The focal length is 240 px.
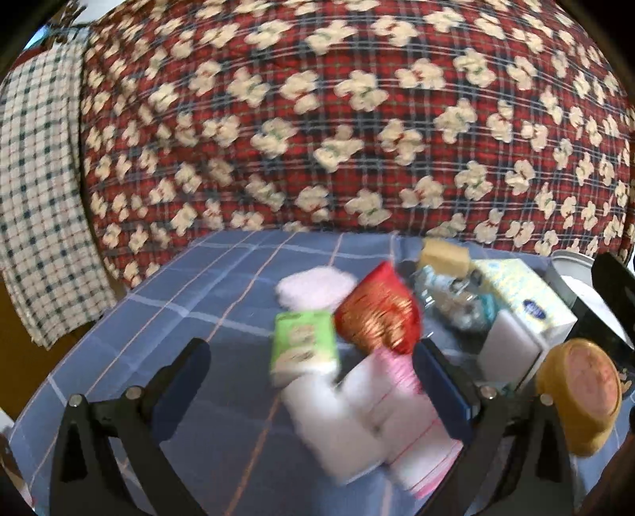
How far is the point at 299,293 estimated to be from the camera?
240 millimetres

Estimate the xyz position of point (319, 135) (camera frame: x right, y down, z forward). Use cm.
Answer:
(1.5, -22.0, 34.9)

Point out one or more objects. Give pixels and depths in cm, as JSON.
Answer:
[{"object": "white towel roll", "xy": [330, 421], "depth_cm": 12.9}, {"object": "white-and-pink roll", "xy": [401, 429], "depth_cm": 11.0}, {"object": "red-and-gold pouch", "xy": [379, 318], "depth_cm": 19.1}, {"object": "pale fluffy cloth", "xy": [314, 288], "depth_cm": 24.3}, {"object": "green tissue pack", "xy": [304, 345], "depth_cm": 18.5}]

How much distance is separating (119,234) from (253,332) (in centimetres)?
63.3

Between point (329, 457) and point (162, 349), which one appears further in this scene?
point (162, 349)

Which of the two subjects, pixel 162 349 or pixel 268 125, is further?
pixel 268 125

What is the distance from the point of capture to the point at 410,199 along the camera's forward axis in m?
0.38

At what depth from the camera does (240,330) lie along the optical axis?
9.42 inches

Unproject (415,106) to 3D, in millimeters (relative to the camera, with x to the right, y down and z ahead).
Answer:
(162, -256, 287)

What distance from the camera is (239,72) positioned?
305mm

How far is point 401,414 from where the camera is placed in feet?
0.38

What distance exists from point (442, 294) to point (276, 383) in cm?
17.8

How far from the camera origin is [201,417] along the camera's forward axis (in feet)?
0.49

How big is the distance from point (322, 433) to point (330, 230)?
15.14 inches

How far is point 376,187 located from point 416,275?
0.20m

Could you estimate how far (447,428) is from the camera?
6.6cm

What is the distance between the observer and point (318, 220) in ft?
1.49

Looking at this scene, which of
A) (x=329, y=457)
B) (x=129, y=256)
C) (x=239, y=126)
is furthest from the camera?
(x=129, y=256)
